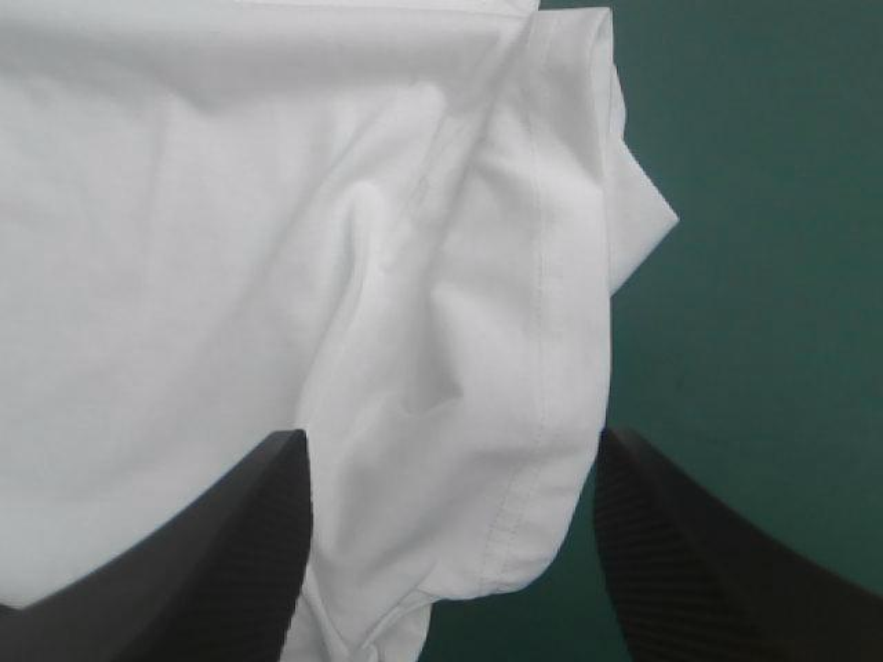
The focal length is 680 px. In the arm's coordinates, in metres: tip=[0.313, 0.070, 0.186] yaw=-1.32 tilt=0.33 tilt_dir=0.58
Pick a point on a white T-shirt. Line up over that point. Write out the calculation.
White T-shirt: at (353, 221)
Where the gripper would land: (478, 378)
Error right in the picture ≈ -0.044 m
Error up in the picture ≈ 0.053 m
Picture right, in the arm's axes = (cos(yaw), sin(yaw)) = (cos(-1.32), sin(-1.32)) = (0.248, -0.969)
Picture up, in the arm's axes = (-sin(yaw), cos(yaw)) = (0.969, 0.248)
Move = error right × picture right + error up × picture up = -0.044 × (0.248, -0.969) + 0.053 × (0.969, 0.248) = (0.040, 0.056) m
New position = tip + move = (0.313, 0.070) + (0.040, 0.056) = (0.353, 0.126) m
Length of the move = √(0.040² + 0.056²) = 0.069 m
Lined up already (within 0.02 m)? 0.069 ≥ 0.02, so no
